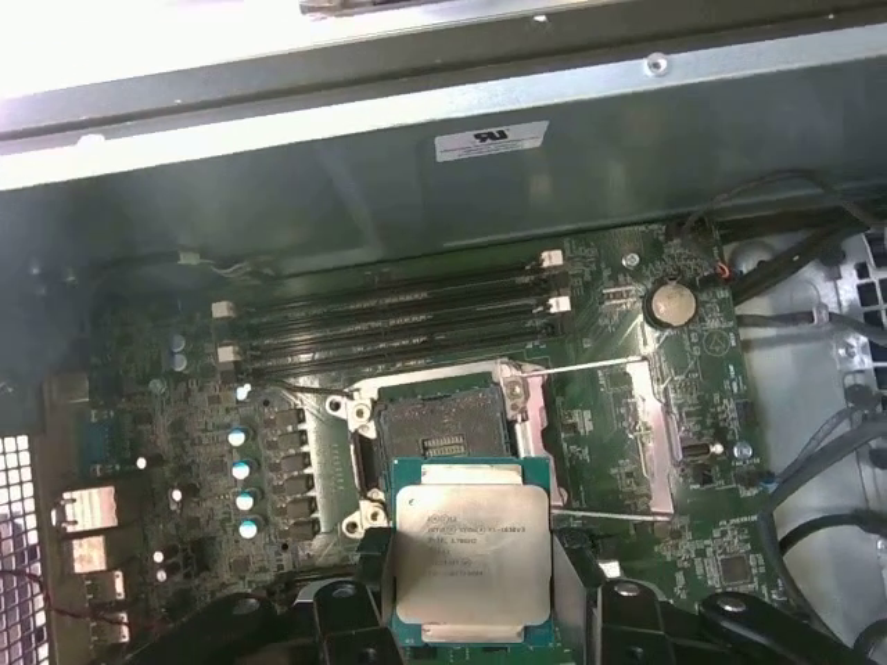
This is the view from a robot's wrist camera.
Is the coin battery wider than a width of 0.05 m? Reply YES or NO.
NO.
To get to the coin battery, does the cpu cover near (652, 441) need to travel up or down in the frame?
Up.
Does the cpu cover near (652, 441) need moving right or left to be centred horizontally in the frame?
Left.
